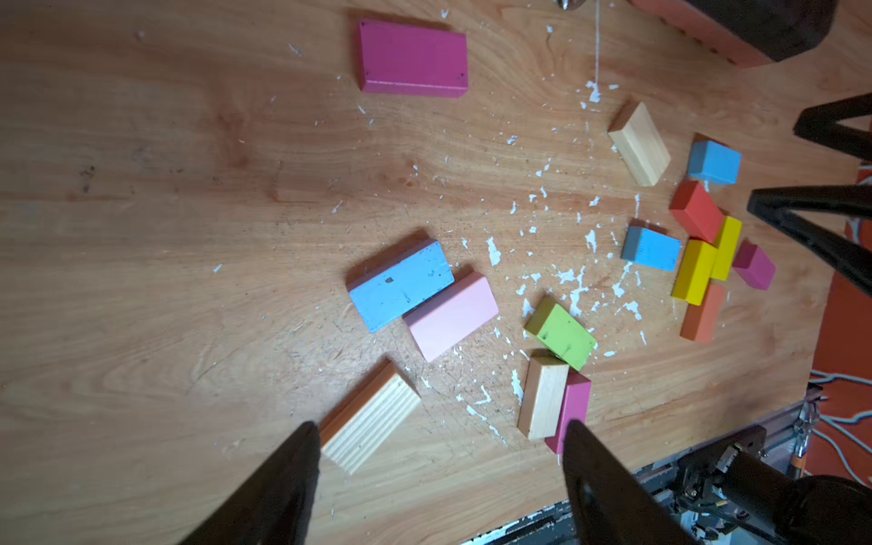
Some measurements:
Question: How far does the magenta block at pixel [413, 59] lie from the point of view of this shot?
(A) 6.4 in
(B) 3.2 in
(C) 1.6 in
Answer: (A) 6.4 in

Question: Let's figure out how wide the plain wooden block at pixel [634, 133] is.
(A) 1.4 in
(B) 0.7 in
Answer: (A) 1.4 in

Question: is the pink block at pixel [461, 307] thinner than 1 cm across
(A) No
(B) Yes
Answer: (A) No

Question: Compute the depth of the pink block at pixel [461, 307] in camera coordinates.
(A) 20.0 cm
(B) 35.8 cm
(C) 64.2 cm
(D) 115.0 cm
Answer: (A) 20.0 cm

